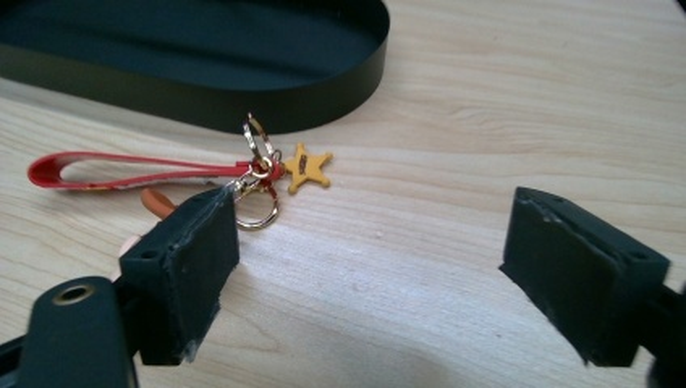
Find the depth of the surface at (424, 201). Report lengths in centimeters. 16.8 centimetres
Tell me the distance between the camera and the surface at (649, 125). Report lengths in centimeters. 20.8 centimetres
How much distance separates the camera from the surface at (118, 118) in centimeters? 20.0 centimetres
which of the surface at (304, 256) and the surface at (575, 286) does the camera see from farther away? the surface at (304, 256)
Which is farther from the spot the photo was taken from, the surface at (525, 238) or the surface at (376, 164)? the surface at (376, 164)
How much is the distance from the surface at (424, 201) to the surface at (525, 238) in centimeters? 8.3 centimetres
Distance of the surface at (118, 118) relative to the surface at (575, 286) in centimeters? 22.6 centimetres
